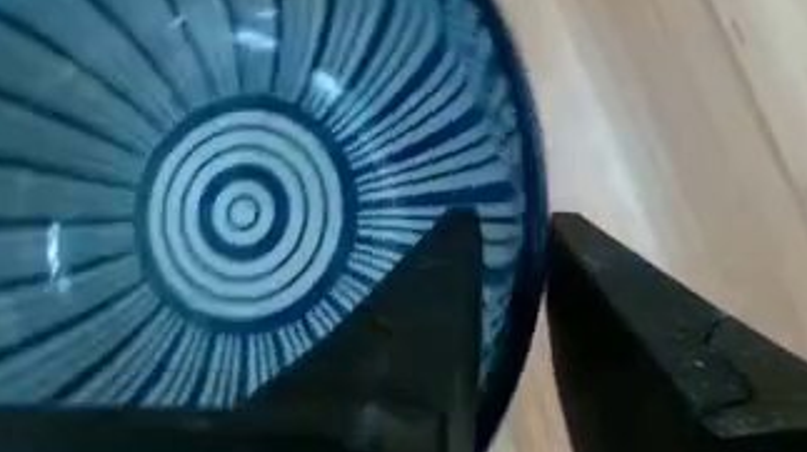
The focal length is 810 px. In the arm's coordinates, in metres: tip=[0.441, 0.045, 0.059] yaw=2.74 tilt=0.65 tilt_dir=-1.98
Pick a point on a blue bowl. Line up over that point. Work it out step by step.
Blue bowl: pixel (101, 156)
Spot straight below the gripper: (489, 282)
Gap right in the picture ~ -0.072 m
Gap up in the picture ~ 0.019 m
Picture right, in the arm's axes = (cos(yaw), sin(yaw)) = (cos(2.74), sin(2.74)) = (-0.920, 0.391)
Picture up, in the arm's axes = (-sin(yaw), cos(yaw)) = (-0.391, -0.920)
Move = gap right * picture right + gap up * picture up = -0.072 * (-0.920, 0.391) + 0.019 * (-0.391, -0.920) = (0.059, -0.046) m
Target = tip + move = (0.441, 0.045) + (0.059, -0.046) = (0.500, -0.001) m
Length of the move = sqrt(0.059**2 + (-0.046)**2) = 0.075 m
Lined up before the move (within 0.02 m)? 0.075 >= 0.02, so no
